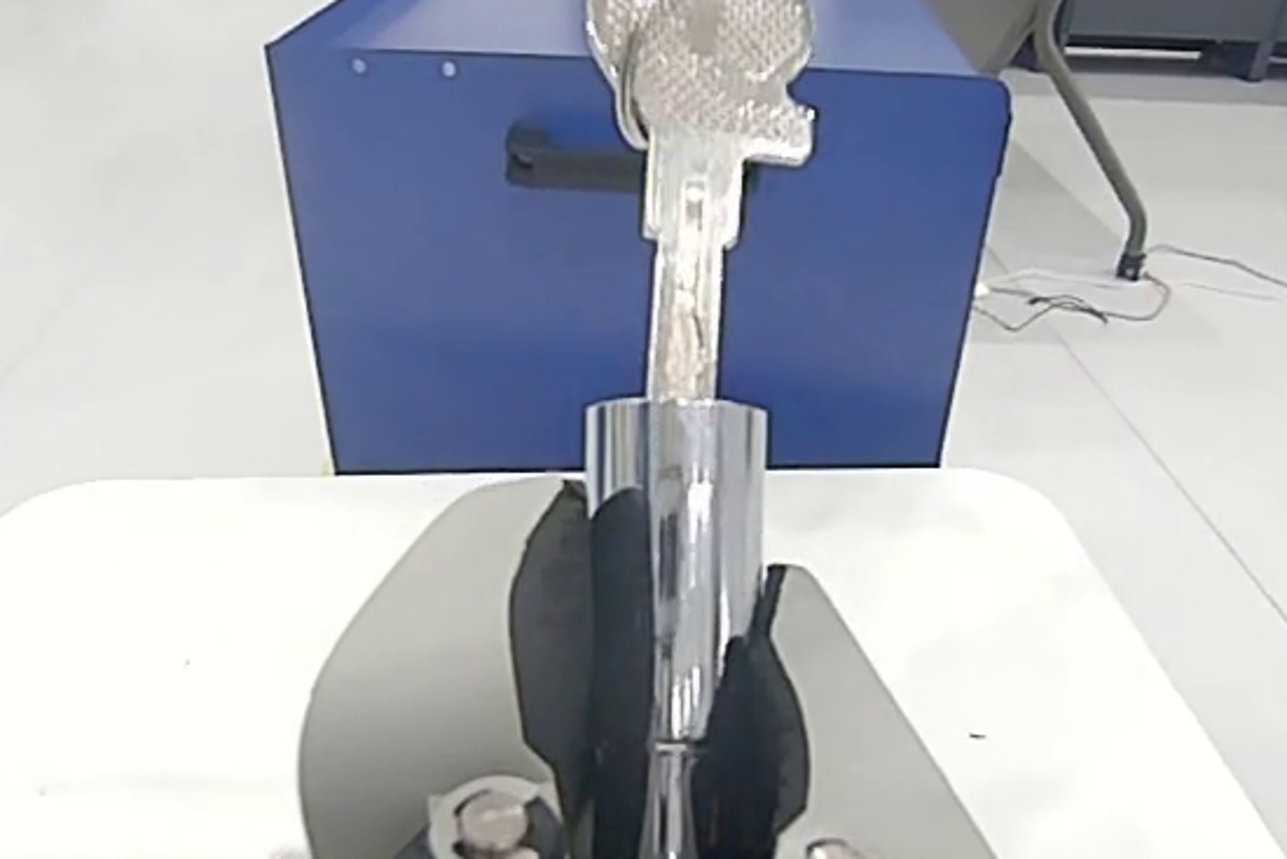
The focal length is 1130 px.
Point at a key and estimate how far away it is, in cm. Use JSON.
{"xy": [696, 17], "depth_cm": 13.5}
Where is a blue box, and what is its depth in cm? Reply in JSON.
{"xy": [457, 162], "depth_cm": 62.3}
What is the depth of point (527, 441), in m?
0.710
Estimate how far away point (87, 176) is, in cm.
275.0
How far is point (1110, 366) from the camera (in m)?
2.177
